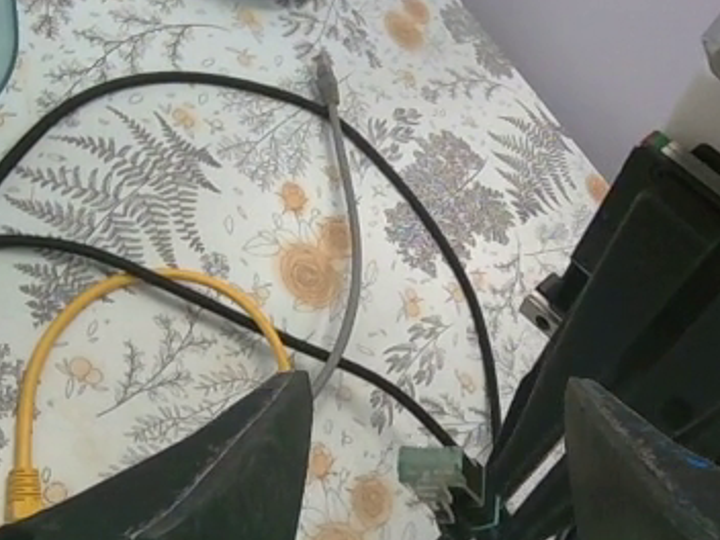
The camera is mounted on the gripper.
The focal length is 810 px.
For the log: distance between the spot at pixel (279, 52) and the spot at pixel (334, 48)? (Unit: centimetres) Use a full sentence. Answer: The distance separating the spot at pixel (279, 52) and the spot at pixel (334, 48) is roughly 5.6 centimetres.
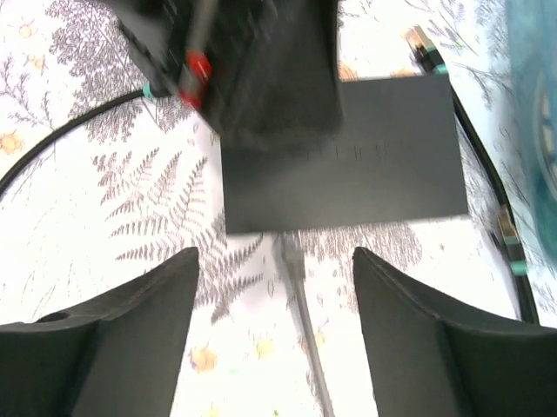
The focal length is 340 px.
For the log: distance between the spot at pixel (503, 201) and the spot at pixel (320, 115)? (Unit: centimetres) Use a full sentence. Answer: The distance separating the spot at pixel (503, 201) and the spot at pixel (320, 115) is roughly 15.7 centimetres.
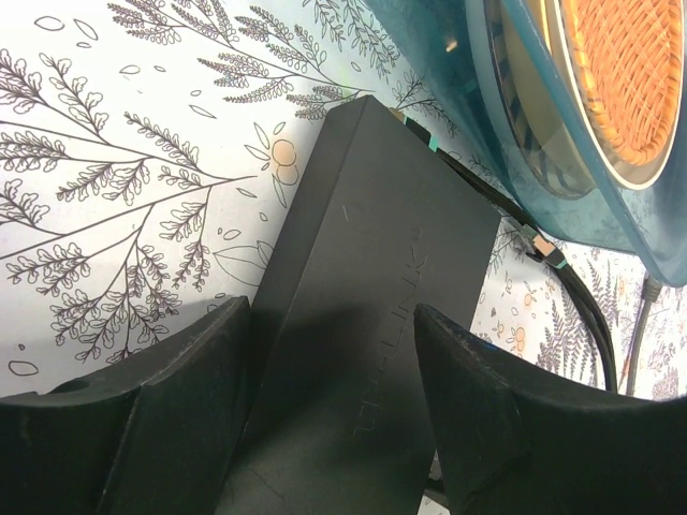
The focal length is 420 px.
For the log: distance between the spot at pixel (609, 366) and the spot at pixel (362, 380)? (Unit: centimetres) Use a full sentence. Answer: The distance separating the spot at pixel (609, 366) and the spot at pixel (362, 380) is roughly 30.2 centimetres.
